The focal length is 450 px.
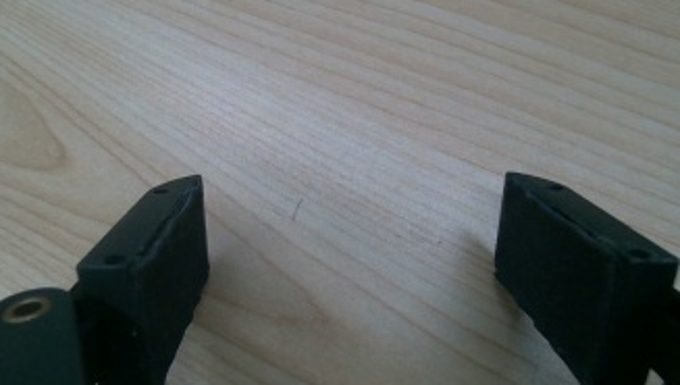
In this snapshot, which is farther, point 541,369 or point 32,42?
point 32,42

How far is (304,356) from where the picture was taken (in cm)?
9.9

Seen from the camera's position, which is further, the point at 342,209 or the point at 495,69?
the point at 495,69

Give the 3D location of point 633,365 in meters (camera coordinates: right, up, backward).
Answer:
(0.042, -0.025, -0.068)

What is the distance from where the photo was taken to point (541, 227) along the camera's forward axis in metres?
0.078

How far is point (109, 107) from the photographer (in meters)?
0.126

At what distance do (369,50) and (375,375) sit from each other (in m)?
0.093

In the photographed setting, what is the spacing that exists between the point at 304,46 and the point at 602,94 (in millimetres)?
90

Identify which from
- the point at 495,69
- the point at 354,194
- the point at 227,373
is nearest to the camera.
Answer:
the point at 227,373

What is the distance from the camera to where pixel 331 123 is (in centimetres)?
12.7

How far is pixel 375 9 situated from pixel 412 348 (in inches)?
4.16

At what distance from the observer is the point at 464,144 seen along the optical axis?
12.6 centimetres

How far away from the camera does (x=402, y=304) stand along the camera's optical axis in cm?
10.6

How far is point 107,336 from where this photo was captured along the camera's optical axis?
0.061m

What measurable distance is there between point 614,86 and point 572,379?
0.087m

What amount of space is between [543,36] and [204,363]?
137 millimetres

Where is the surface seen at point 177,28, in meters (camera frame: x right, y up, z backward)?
(-0.052, 0.053, -0.141)

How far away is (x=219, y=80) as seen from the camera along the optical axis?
13.2cm

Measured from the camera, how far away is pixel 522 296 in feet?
0.299

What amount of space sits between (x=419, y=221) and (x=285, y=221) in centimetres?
3.3

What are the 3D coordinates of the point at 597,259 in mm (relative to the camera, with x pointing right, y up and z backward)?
(36, -9, -66)

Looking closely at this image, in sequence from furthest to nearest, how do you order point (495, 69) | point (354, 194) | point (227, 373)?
point (495, 69), point (354, 194), point (227, 373)
